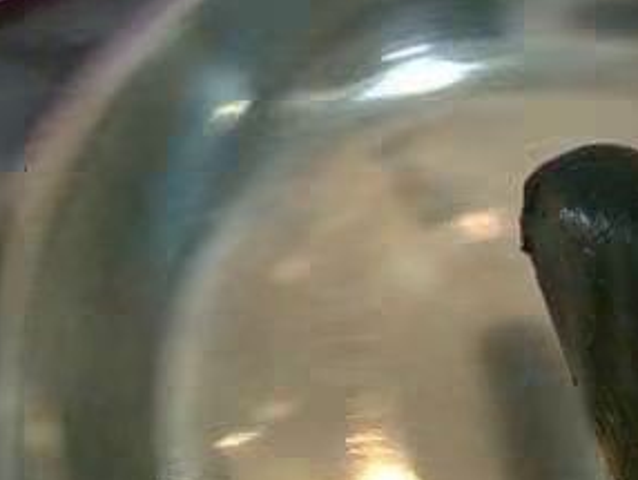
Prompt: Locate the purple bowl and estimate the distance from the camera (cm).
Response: I don't see any purple bowl in this image.

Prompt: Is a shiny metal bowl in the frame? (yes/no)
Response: yes

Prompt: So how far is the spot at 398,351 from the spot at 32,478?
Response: Around 4.8 cm, point to point.

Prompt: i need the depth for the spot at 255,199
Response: 12.7 cm.

